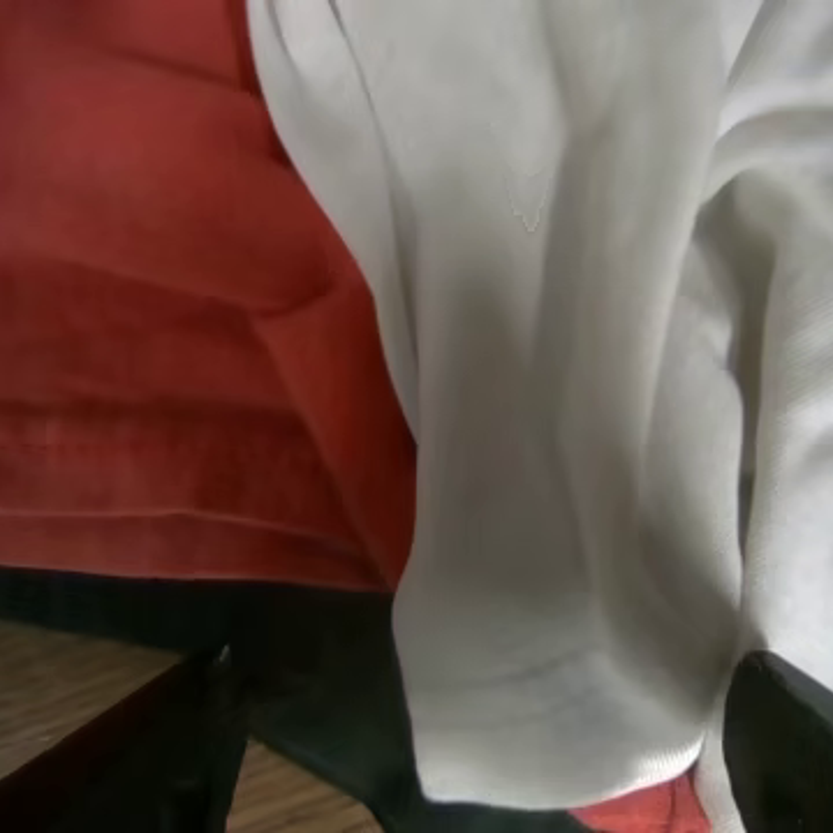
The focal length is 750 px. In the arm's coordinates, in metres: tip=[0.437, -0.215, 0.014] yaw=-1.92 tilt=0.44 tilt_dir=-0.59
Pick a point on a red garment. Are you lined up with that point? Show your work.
Red garment: pixel (70, 389)
Where the gripper would land: (482, 689)
Offset right in the image ≈ -0.054 m
Offset up in the image ≈ 0.038 m
Image right, in the arm's axes = (cos(yaw), sin(yaw)) = (cos(-1.92), sin(-1.92)) = (-0.342, -0.940)
Image up, in the arm's axes = (-sin(yaw), cos(yaw)) = (0.940, -0.342)
Move = offset right · image right + offset up · image up = -0.054 · (-0.342, -0.940) + 0.038 · (0.940, -0.342) = (0.054, 0.038) m
New position = tip + move = (0.437, -0.215) + (0.054, 0.038) = (0.491, -0.177) m
Distance to move = √(0.054² + 0.038²) = 0.066 m
Lined up (within 0.02 m)? 0.066 ≥ 0.02, so no
